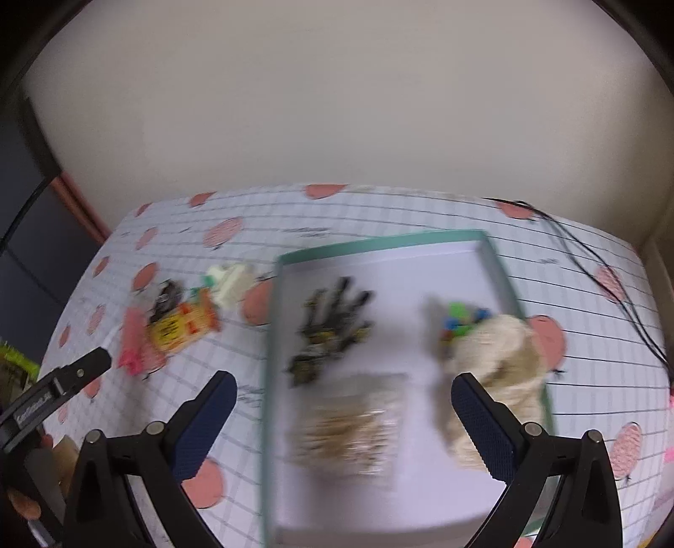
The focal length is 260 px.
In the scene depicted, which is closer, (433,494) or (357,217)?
(433,494)

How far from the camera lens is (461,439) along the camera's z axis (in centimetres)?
16.0

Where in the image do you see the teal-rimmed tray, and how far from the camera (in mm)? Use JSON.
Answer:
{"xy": [499, 270], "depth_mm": 225}

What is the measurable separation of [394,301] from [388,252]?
0.057 meters

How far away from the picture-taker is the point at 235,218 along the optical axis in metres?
0.392

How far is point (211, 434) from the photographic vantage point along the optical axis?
0.076 m

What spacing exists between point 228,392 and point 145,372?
0.275 meters

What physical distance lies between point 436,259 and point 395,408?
0.551ft

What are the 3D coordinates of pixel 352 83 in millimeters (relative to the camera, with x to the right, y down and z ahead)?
(17, -304, 276)

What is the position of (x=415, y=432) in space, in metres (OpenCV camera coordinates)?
(0.059, 0.107, 0.180)

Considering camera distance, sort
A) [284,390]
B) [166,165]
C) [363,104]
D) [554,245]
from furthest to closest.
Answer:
[166,165] > [363,104] > [554,245] > [284,390]

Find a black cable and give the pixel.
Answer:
(607, 270)

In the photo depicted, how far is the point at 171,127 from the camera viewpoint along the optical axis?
0.393 m

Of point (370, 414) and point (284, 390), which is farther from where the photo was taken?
point (284, 390)

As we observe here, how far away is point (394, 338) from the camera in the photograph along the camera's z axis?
0.749ft

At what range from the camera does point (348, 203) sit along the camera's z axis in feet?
1.151

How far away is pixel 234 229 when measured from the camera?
375 millimetres

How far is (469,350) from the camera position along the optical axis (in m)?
0.166

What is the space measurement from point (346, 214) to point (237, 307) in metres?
0.185
